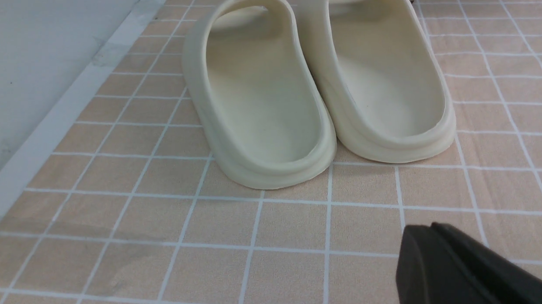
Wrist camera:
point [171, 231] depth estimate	27.3 centimetres.
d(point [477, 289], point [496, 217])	20.3 centimetres.
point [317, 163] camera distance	28.1 centimetres.
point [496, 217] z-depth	26.0 centimetres.
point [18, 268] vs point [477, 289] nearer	Point [477, 289].
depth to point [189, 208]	28.7 centimetres.
